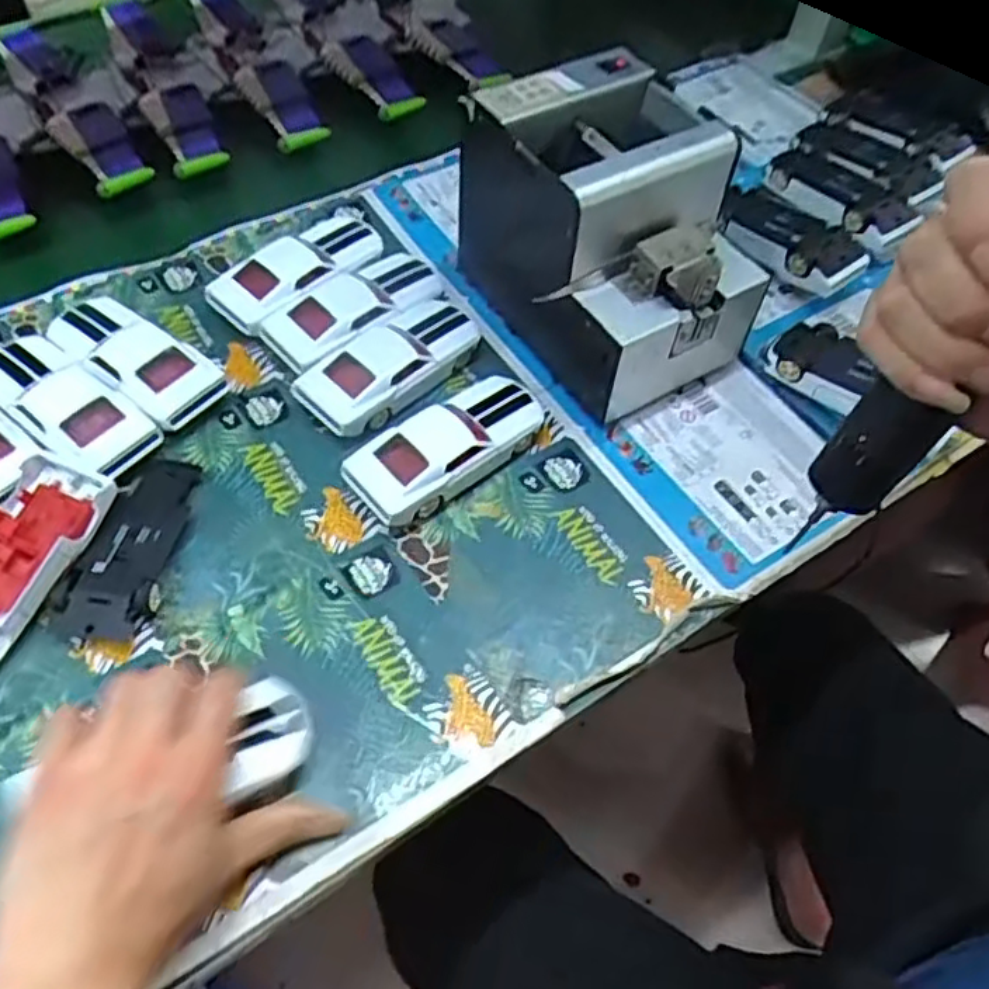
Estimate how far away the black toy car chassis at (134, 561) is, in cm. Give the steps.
Edge pixels: (197, 466), (78, 642)
True size ≈ 12.2 cm
Size in the image = √((197 − 78)² + (642 − 466)²) = 212 px
Focal length ≈ 820 px
Distance from the camera = focal length × true size ÷ size in the image = 820 × 12.2 ÷ 212 = 47.2 cm
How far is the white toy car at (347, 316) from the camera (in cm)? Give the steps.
Edge pixels: (270, 349), (427, 263)
True size ≈ 12.5 cm
Size in the image = √((427 − 270)² + (349 − 263)²) = 179 px
Distance from the camera = focal length × true size ÷ size in the image = 820 × 12.5 ÷ 179 = 57.3 cm
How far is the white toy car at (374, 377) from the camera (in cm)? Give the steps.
Edge pixels: (317, 420), (464, 312)
True size ≈ 12.2 cm
Size in the image = √((464 − 317)² + (420 − 312)²) = 182 px
Distance from the camera = focal length × true size ÷ size in the image = 820 × 12.2 ÷ 182 = 55.0 cm
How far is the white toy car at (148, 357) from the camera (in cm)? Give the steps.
Edge pixels: (73, 305), (206, 411)
True size ≈ 11.1 cm
Size in the image = √((206 − 73)² + (411 − 305)²) = 170 px
Distance from the camera = focal length × true size ÷ size in the image = 820 × 11.1 ÷ 170 = 53.5 cm
